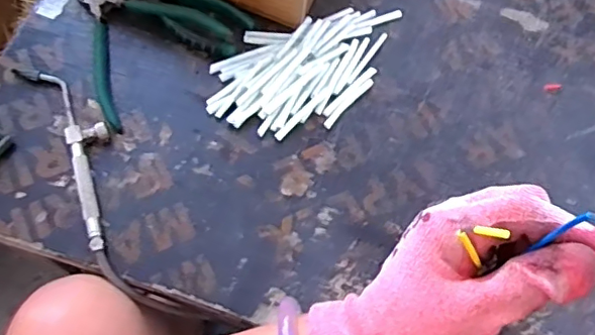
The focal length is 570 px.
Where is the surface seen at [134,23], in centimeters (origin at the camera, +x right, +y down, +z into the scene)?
(-14.3, -12.7, 49.9)

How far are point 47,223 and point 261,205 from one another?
16.4cm

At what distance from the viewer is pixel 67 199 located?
443mm

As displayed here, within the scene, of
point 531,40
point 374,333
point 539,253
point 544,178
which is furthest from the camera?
point 531,40

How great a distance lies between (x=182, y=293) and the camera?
42.3cm

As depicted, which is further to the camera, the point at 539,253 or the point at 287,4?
the point at 287,4

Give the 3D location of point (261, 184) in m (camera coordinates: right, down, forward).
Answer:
(-0.030, 0.014, 0.461)

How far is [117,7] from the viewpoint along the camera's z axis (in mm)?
502

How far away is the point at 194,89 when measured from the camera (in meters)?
0.49

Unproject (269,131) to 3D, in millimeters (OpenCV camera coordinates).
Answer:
(-24, -30, 476)

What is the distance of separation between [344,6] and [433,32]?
8.8 cm

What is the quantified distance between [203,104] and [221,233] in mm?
116

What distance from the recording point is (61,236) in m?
0.43

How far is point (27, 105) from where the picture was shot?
1.546 ft

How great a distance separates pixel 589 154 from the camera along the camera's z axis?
0.50 metres

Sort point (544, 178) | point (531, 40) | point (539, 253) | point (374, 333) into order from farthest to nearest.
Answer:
point (531, 40), point (544, 178), point (374, 333), point (539, 253)

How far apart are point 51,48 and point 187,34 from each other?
11.8 cm

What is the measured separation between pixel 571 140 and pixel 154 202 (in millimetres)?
364

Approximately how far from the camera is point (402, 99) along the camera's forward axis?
50.3 cm

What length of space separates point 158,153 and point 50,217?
9.5 centimetres

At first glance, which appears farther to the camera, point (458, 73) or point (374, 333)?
point (458, 73)

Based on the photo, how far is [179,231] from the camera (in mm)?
441

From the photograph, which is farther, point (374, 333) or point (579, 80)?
point (579, 80)
